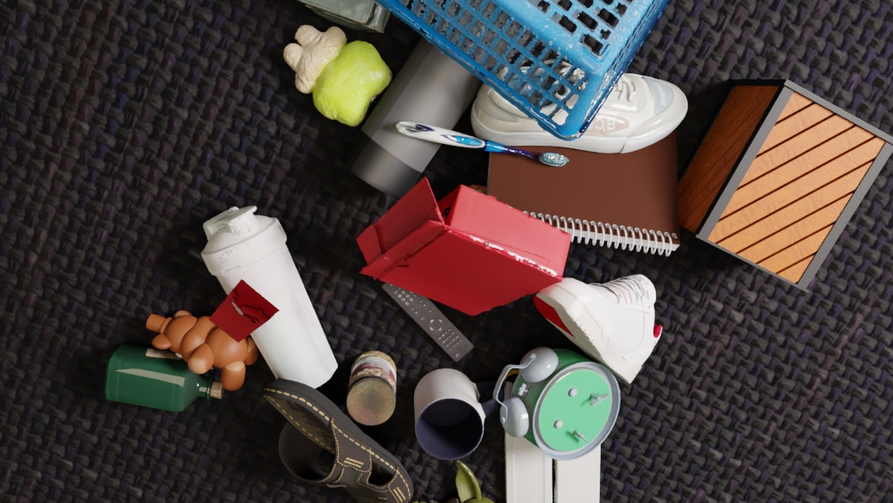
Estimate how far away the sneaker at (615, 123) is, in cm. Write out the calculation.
Opposite edges: (471, 113), (686, 113)
True size across the line of sight ≈ 22.8 cm
Size in the image = 686 - 471 = 215 px
Focal length ≈ 790 px
Depth = focal length × true size / size in the image = 790 × 22.8 / 215 = 83.8 cm
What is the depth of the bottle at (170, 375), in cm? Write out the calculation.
Opposite edges: (106, 370), (223, 391)
True size across the line of sight ≈ 14.2 cm
Size in the image = √((223 - 106)² + (391 - 370)²) = 119 px
Depth = focal length × true size / size in the image = 790 × 14.2 / 119 = 94.3 cm
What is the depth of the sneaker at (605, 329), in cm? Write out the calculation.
Opposite edges: (533, 301), (656, 301)
True size across the line of sight ≈ 13.7 cm
Size in the image = 656 - 533 = 123 px
Depth = focal length × true size / size in the image = 790 × 13.7 / 123 = 88.0 cm
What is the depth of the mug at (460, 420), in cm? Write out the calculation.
Opposite edges: (452, 368), (452, 460)
True size across the line of sight ≈ 11.1 cm
Size in the image = 460 - 368 = 92 px
Depth = focal length × true size / size in the image = 790 × 11.1 / 92 = 95.3 cm
